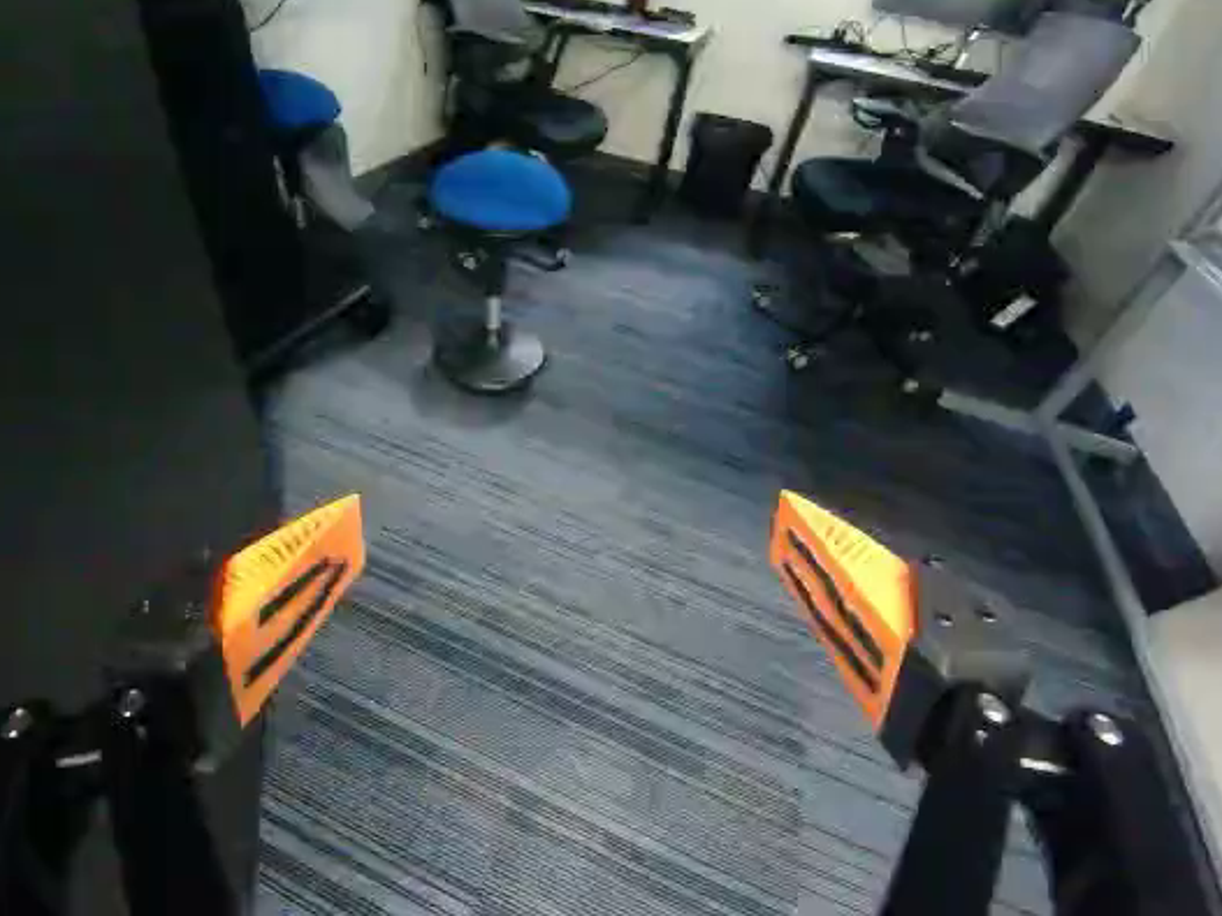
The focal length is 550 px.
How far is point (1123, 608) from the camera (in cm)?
113.2
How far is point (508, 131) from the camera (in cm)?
179.2
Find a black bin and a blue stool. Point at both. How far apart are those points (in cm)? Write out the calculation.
Black bin: at (731, 144), depth ≈ 249.7 cm
Blue stool: at (499, 198), depth ≈ 119.0 cm
Offset in the image plane ≈ 113.6 cm
Depth offset = 249.7 − 119.0 = 130.7 cm
Distance = √(offset in the image plane² + depth offset²) = √(113.6² + 130.7²) = 173.2 cm
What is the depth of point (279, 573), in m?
0.14
